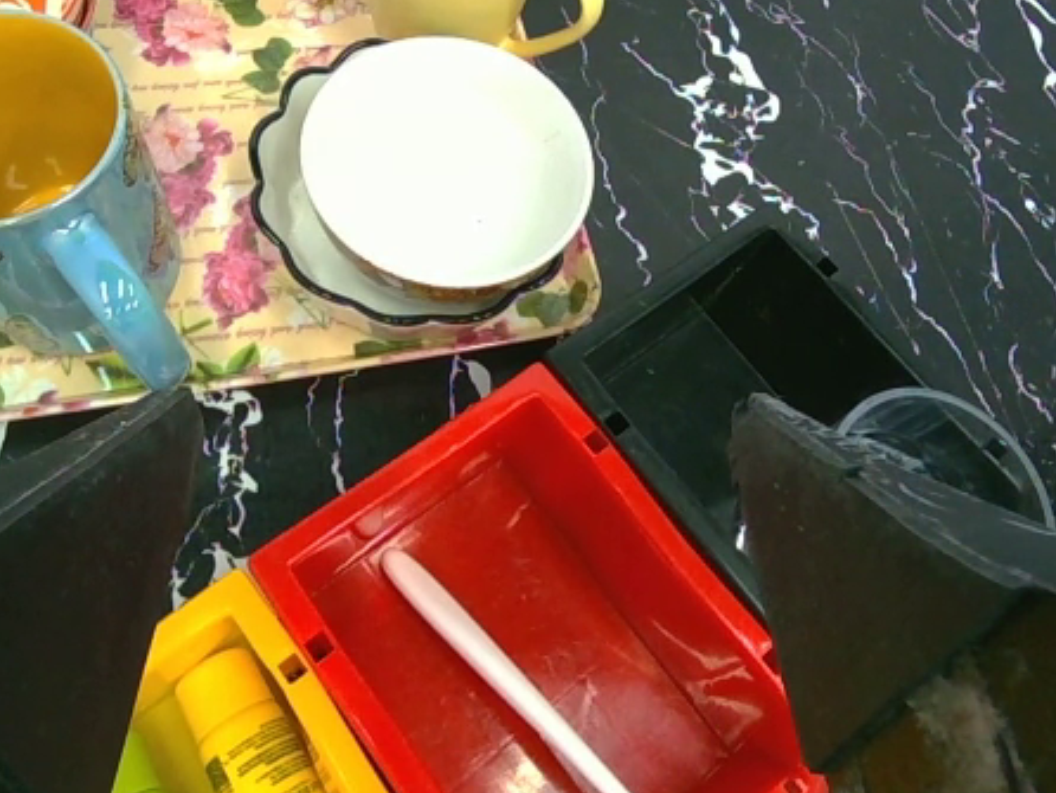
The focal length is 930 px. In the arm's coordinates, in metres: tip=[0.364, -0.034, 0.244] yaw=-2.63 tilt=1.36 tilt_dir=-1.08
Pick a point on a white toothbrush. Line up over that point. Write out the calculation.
White toothbrush: pixel (417, 585)
Spot straight below the gripper: (391, 632)
Gap right in the picture ~ 0.008 m
Gap up in the picture ~ 0.015 m
Picture right, in the arm's axes = (cos(yaw), sin(yaw)) = (cos(-2.63), sin(-2.63)) = (-0.872, -0.490)
Picture up, in the arm's axes = (-sin(yaw), cos(yaw)) = (0.490, -0.872)
Move = gap right * picture right + gap up * picture up = 0.008 * (-0.872, -0.490) + 0.015 * (0.490, -0.872) = (0.000, -0.017) m
Goal = tip + move = (0.364, -0.034) + (0.000, -0.017) = (0.364, -0.051) m
Length of the move = sqrt(0.000**2 + (-0.017)**2) = 0.017 m
Lined up before moving (within 0.02 m)? 0.017 < 0.02, so yes
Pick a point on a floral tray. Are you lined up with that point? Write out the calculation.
Floral tray: pixel (202, 53)
Spot straight below the gripper: (391, 632)
Gap right in the picture ~ -0.110 m
Gap up in the picture ~ 0.268 m
Picture right, in the arm's axes = (cos(yaw), sin(yaw)) = (cos(-2.63), sin(-2.63)) = (-0.872, -0.490)
Picture up, in the arm's axes = (-sin(yaw), cos(yaw)) = (0.490, -0.872)
Move = gap right * picture right + gap up * picture up = -0.110 * (-0.872, -0.490) + 0.268 * (0.490, -0.872) = (0.227, -0.180) m
Goal = tip + move = (0.364, -0.034) + (0.227, -0.180) = (0.591, -0.214) m
Length of the move = sqrt(0.227**2 + (-0.180)**2) = 0.290 m
Lined up (within 0.02 m)? 0.290 >= 0.02, so no
